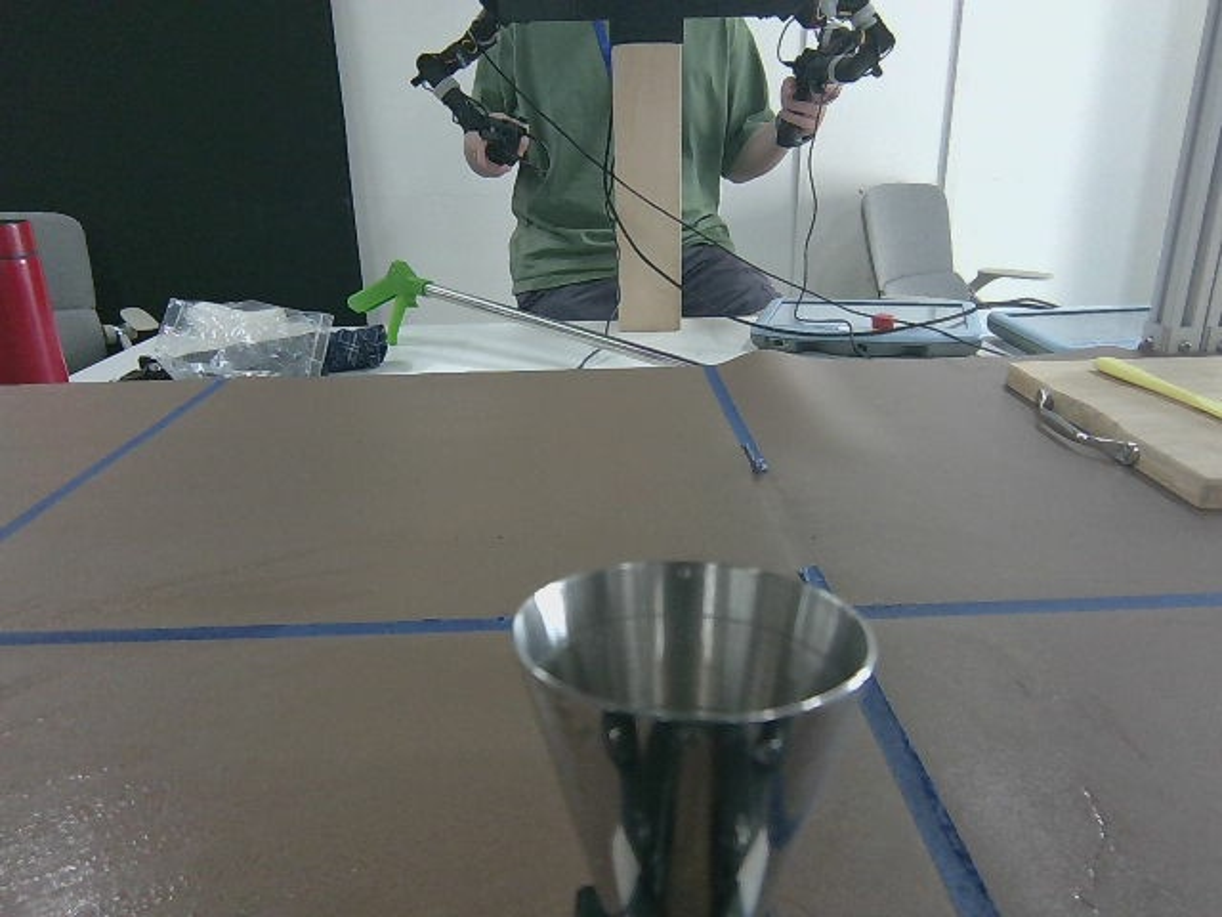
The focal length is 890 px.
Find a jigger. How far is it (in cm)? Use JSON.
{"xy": [739, 740], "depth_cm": 16.2}
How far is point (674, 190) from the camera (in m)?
1.27
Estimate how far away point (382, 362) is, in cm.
120.3
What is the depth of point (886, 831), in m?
0.25
